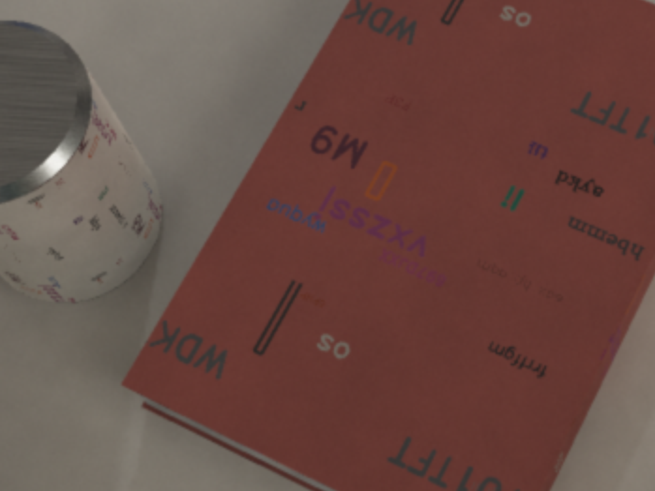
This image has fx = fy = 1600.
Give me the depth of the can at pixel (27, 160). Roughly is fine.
Its depth is about 22in.
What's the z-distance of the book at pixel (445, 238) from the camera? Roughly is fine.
The camera is 24in from the book at pixel (445, 238).
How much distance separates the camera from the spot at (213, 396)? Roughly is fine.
Maybe 24in.
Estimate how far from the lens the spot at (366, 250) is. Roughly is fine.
24in or so.
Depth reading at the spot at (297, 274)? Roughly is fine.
Looks like 24in.
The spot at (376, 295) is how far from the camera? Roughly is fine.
It's 24in away.
